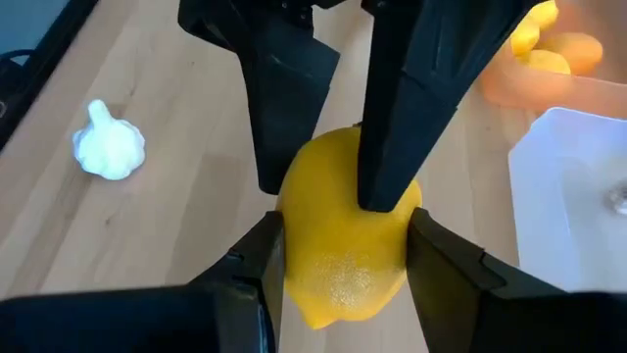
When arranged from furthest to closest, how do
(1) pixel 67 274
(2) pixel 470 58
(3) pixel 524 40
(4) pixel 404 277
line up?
(3) pixel 524 40 → (1) pixel 67 274 → (4) pixel 404 277 → (2) pixel 470 58

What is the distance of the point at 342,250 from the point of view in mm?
98

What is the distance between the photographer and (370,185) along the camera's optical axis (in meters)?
0.091

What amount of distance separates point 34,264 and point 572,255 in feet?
1.444

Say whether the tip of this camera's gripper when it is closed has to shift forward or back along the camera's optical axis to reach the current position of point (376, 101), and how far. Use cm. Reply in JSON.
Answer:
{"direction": "back", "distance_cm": 2.3}

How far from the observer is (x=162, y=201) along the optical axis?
0.973ft

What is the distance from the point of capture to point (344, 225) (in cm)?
9.7

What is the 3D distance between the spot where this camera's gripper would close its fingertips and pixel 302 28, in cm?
8.0

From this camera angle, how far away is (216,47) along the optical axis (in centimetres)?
38.7

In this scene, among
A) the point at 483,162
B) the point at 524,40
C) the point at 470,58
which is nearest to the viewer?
the point at 470,58

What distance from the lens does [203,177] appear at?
0.312m

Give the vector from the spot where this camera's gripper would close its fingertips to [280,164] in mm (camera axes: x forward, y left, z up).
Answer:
(18, 23, 23)

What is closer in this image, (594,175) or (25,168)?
(25,168)

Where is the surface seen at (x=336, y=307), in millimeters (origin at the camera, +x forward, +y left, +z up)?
(101, -8, -42)

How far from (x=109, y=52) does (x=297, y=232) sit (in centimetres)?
38.6

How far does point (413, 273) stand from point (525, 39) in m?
0.427

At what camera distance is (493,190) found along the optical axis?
0.343 metres

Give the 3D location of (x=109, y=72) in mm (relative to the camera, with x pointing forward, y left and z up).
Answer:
(354, 227, 116)

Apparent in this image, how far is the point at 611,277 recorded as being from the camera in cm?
31.3

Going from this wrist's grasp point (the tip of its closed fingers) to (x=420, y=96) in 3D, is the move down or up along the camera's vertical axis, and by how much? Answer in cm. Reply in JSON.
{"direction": "up", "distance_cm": 3.9}

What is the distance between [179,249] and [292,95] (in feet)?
0.698

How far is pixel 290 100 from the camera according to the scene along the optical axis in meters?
0.124

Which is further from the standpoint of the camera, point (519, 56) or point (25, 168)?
point (519, 56)

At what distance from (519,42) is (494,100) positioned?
7.6 cm

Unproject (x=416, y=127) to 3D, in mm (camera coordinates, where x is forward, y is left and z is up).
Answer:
(86, -28, 13)

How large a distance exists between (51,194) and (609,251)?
1.798 feet
